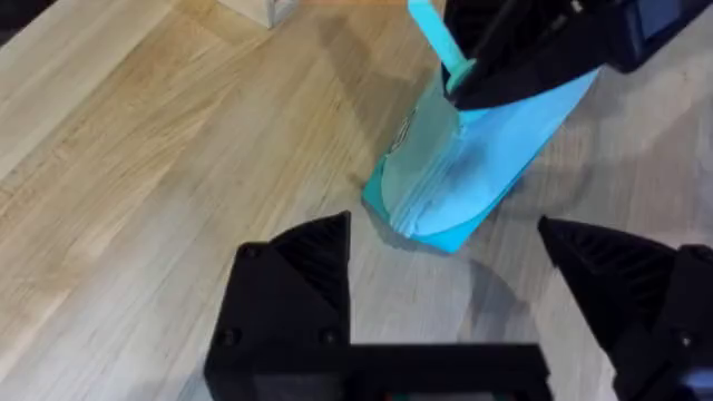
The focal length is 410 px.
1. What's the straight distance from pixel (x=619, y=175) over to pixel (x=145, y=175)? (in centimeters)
36 centimeters
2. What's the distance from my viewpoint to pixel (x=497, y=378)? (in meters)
0.10 meters
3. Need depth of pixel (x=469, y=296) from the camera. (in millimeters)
273 millimeters
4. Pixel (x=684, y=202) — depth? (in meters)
0.32 meters
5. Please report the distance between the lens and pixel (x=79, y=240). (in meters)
0.27 meters
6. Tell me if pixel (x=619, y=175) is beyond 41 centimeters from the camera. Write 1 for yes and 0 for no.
0
